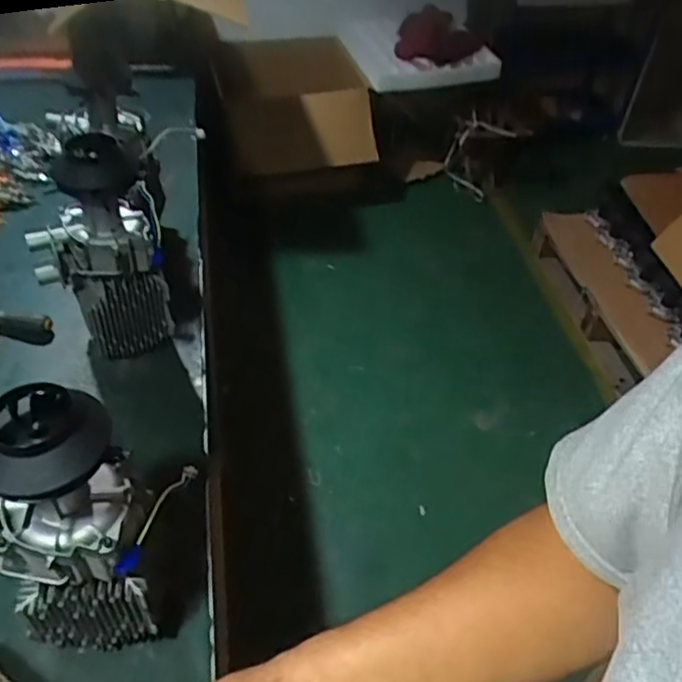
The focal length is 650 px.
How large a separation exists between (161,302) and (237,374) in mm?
900

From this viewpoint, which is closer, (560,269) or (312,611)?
(312,611)

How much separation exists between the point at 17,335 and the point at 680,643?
3.589ft

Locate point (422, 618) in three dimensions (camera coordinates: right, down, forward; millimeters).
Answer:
(49, 166, 389)

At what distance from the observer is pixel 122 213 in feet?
3.066

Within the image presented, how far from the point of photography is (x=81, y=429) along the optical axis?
1.698 feet

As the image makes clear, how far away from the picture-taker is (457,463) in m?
1.806

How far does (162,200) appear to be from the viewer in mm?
1333

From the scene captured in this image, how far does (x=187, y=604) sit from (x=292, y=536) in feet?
2.759

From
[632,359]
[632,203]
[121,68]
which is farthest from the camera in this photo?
[632,203]

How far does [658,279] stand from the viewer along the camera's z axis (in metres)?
2.114

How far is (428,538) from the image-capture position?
1698 mm

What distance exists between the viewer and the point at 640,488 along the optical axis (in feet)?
0.984

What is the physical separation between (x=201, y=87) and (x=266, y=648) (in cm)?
192.6

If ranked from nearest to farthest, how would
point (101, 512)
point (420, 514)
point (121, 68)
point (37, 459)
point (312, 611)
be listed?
point (37, 459), point (101, 512), point (121, 68), point (312, 611), point (420, 514)

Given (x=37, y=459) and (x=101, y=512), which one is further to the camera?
(x=101, y=512)

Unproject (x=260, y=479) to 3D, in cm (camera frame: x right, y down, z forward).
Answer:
(-20.4, 35.1, 164.9)

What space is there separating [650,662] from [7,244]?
52.13 inches

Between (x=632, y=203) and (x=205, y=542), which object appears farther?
(x=632, y=203)

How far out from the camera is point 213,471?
1.601 meters

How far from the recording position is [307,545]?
161.2cm

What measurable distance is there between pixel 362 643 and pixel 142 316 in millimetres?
713

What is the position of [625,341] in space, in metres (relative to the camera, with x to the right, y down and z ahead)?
(0.899, 0.001, 2.061)
